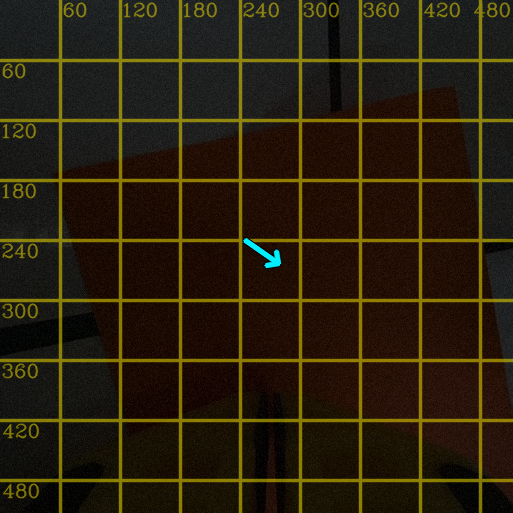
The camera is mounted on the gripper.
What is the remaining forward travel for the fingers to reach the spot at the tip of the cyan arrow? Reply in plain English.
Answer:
Estimated 14 mm.
